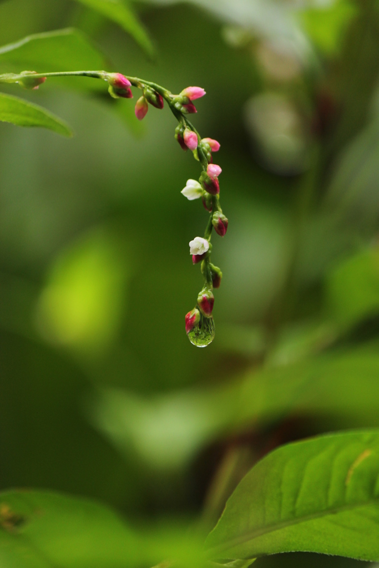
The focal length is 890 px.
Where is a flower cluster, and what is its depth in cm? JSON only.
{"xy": [192, 187], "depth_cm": 13.6}
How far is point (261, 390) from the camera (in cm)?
20.0
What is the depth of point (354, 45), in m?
0.20
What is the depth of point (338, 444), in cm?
13.8
